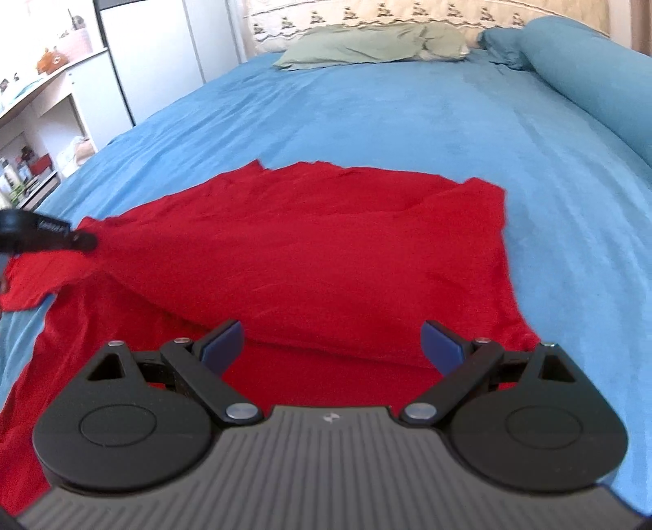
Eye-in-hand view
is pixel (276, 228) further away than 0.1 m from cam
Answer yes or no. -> Yes
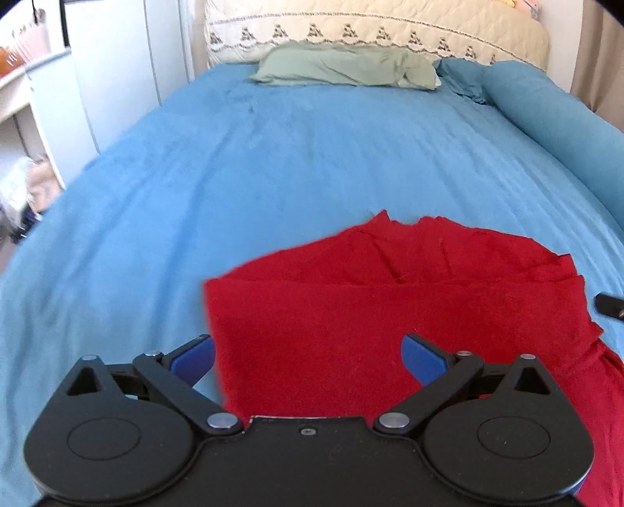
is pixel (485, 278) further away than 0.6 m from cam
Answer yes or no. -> No
